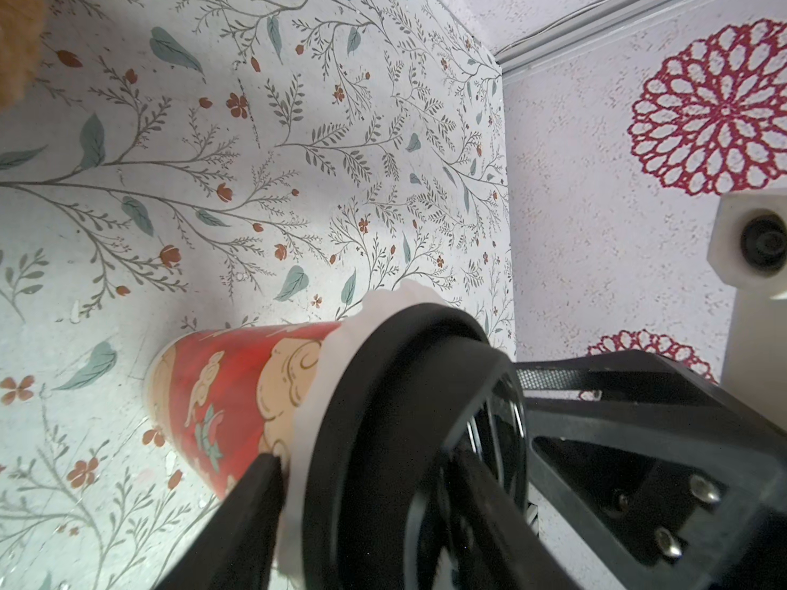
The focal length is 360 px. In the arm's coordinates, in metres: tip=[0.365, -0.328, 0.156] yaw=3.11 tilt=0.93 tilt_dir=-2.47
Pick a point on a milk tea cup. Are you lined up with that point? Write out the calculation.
Milk tea cup: at (229, 393)
Spot straight below the gripper: (177, 379)
Gap right in the image ≈ -0.014 m, after correcting for the viewing angle (in raw pixels, the point is right of the landing spot)
Gap up in the image ≈ 0.012 m, after correcting for the viewing angle (in raw pixels, the point is below the landing spot)
Image right, in the arm's axes = (cos(yaw), sin(yaw)) = (cos(3.11), sin(3.11)) = (-1.000, 0.032)
Image up, in the arm's axes = (-sin(yaw), cos(yaw)) = (-0.032, -1.000)
Move = gap right * image right + gap up * image up = -0.014 * (-1.000, 0.032) + 0.012 * (-0.032, -1.000) = (0.014, -0.012) m
Goal = tip + move = (0.365, -0.328) + (0.014, -0.012) = (0.379, -0.340) m
Distance to move = sqrt(0.014^2 + (-0.012)^2) = 0.018 m
Lined up (within 0.02 m)? 0.018 < 0.02, so yes
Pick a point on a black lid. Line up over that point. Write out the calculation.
Black lid: at (384, 393)
Spot straight below the gripper: (177, 379)
Gap right in the image ≈ -0.005 m, after correcting for the viewing angle (in raw pixels, the point is right of the landing spot)
Gap up in the image ≈ 0.021 m, after correcting for the viewing angle (in raw pixels, the point is below the landing spot)
Image right, in the arm's axes = (cos(yaw), sin(yaw)) = (cos(3.11), sin(3.11)) = (-1.000, 0.032)
Image up, in the arm's axes = (-sin(yaw), cos(yaw)) = (-0.032, -1.000)
Move = gap right * image right + gap up * image up = -0.005 * (-1.000, 0.032) + 0.021 * (-0.032, -1.000) = (0.004, -0.021) m
Goal = tip + move = (0.365, -0.328) + (0.004, -0.021) = (0.369, -0.349) m
Distance to move = sqrt(0.004^2 + (-0.021)^2) = 0.021 m
Lined up before moving (within 0.02 m)? 0.021 >= 0.02, so no
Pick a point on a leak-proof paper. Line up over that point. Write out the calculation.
Leak-proof paper: at (347, 342)
Spot straight below the gripper: (177, 379)
Gap right in the image ≈ -0.006 m, after correcting for the viewing angle (in raw pixels, the point is right of the landing spot)
Gap up in the image ≈ 0.032 m
Image right, in the arm's axes = (cos(yaw), sin(yaw)) = (cos(3.11), sin(3.11)) = (-1.000, 0.032)
Image up, in the arm's axes = (-sin(yaw), cos(yaw)) = (-0.032, -1.000)
Move = gap right * image right + gap up * image up = -0.006 * (-1.000, 0.032) + 0.032 * (-0.032, -1.000) = (0.005, -0.032) m
Goal = tip + move = (0.365, -0.328) + (0.005, -0.032) = (0.370, -0.360) m
Distance to move = sqrt(0.005^2 + (-0.032)^2) = 0.032 m
Lined up before moving (within 0.02 m)? 0.032 >= 0.02, so no
